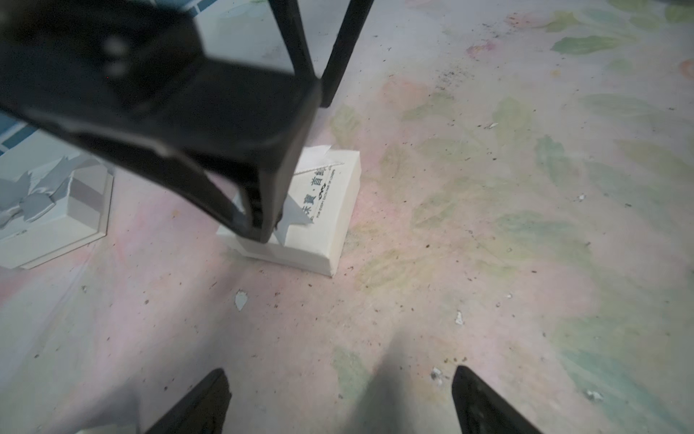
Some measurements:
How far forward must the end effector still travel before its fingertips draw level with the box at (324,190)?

2.9 inches

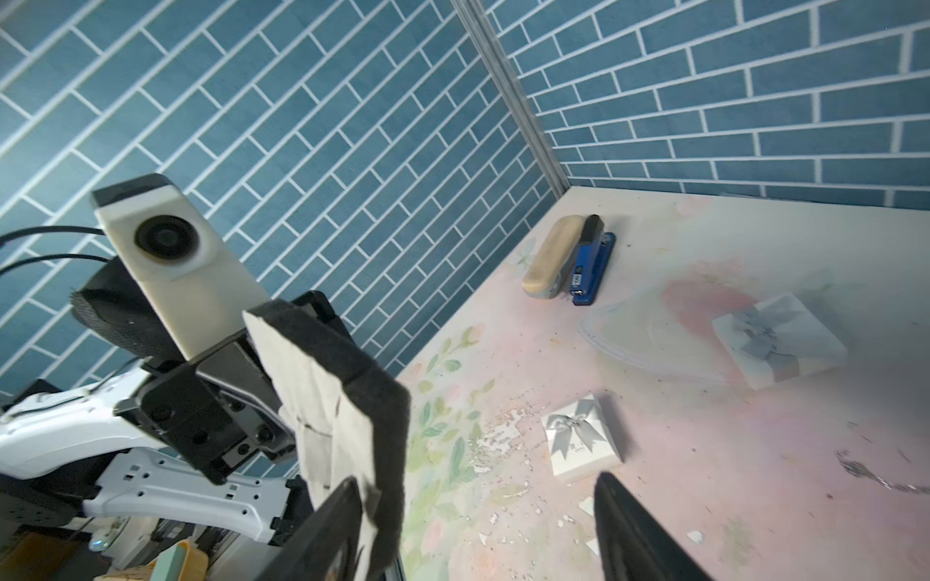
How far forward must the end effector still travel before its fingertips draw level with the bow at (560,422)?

9.2 inches

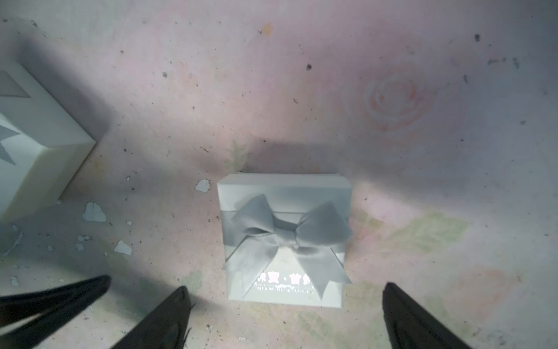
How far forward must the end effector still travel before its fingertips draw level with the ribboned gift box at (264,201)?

1.3 inches

